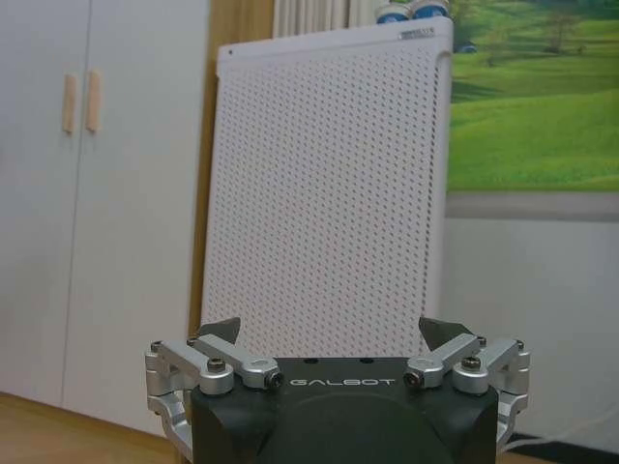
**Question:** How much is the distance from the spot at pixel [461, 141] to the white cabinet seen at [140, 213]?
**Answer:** 96.8 centimeters

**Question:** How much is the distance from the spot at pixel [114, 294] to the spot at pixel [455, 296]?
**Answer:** 98.5 centimeters

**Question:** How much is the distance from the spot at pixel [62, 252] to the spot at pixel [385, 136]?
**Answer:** 93.1 centimeters

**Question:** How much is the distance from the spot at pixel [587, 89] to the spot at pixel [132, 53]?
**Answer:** 127.0 centimeters

